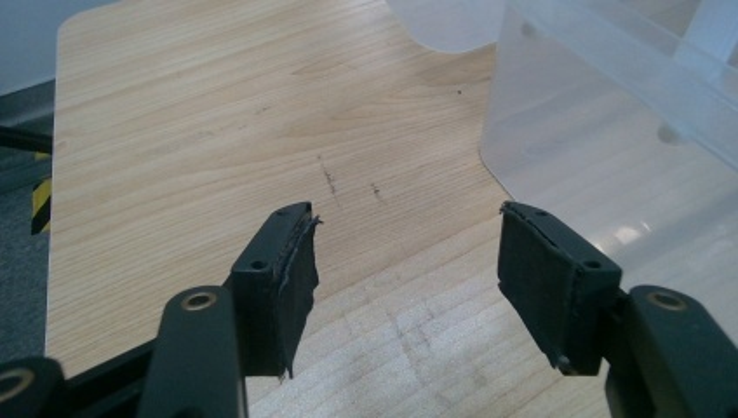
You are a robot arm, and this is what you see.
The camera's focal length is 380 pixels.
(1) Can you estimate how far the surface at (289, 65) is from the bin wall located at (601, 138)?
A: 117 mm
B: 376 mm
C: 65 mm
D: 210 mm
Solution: D
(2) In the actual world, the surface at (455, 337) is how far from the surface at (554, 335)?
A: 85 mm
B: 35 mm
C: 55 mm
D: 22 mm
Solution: A
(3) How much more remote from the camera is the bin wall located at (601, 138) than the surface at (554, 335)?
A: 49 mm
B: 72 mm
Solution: A
